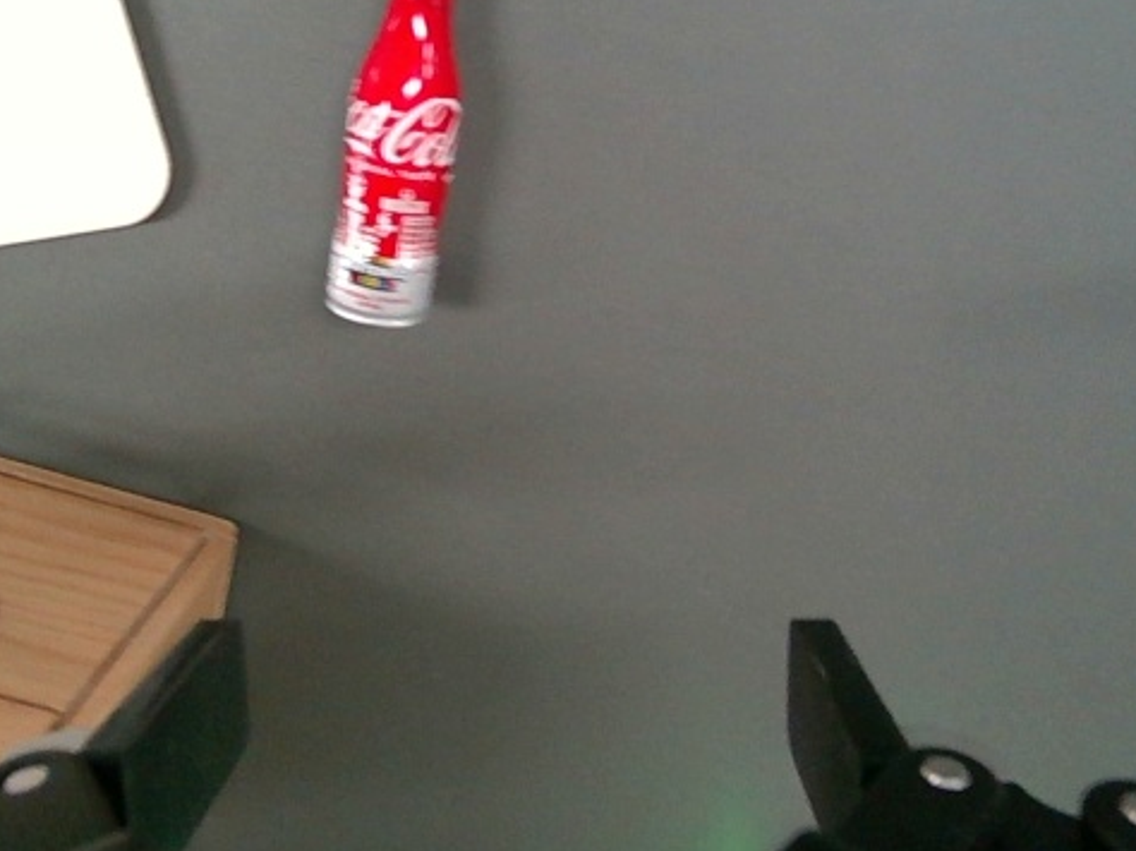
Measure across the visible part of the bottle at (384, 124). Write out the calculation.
Physical size ≈ 5.2 cm
Opposite edges: (345, 119), (457, 135)
Size in the image = sqrt((457 - 345)^2 + (135 - 119)^2) = 113 px
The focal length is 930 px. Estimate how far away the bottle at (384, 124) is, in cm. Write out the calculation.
Distance from the camera = focal length * physical size / size in the image = 930 * 5.2 / 113 = 42.8 cm
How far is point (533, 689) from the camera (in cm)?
59.1
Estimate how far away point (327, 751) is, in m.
0.61
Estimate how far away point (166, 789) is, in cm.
11.3
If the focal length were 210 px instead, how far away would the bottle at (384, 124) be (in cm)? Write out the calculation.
Distance from the camera = focal length * physical size / size in the image = 210 * 5.2 / 113 = 9.7 cm
